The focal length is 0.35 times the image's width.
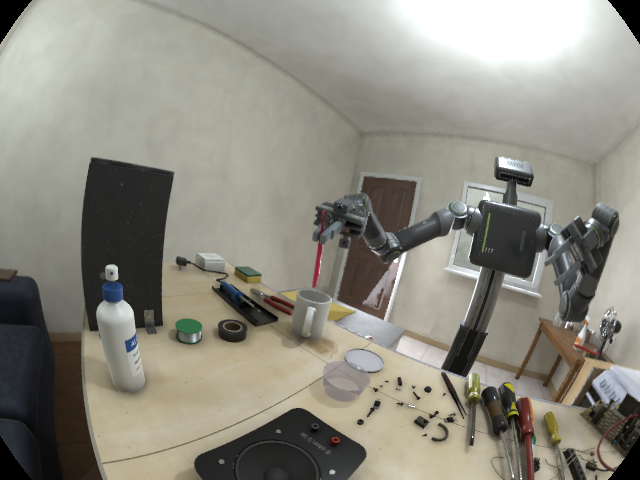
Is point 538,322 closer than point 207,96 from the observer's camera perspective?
No

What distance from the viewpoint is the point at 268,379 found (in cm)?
31.2

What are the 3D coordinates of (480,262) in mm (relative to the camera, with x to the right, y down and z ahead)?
(623, 87, 722)

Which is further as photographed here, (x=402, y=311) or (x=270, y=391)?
(x=402, y=311)

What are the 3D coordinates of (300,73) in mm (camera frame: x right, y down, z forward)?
(-205, -1754, 1928)

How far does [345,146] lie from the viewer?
3.036 metres

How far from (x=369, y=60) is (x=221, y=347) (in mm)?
2209

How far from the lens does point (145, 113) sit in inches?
43.81

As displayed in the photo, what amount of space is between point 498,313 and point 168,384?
2.989m

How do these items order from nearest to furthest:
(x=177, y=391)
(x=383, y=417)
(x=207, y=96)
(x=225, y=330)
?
(x=177, y=391) → (x=383, y=417) → (x=225, y=330) → (x=207, y=96)

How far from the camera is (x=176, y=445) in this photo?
0.138 meters

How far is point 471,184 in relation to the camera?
2.220 metres

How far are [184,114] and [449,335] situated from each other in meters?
3.591

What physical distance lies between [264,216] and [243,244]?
360mm

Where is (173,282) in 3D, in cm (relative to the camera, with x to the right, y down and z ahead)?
(-43.6, 12.6, 56.7)

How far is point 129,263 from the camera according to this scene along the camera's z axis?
29.0cm

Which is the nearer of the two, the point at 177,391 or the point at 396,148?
the point at 177,391

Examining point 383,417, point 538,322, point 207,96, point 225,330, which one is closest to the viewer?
point 383,417

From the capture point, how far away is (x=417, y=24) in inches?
36.82

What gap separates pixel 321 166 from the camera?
274.7 centimetres

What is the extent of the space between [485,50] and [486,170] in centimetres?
160.5

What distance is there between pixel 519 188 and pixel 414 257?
1.644 meters

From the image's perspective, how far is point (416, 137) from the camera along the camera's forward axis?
2723 millimetres
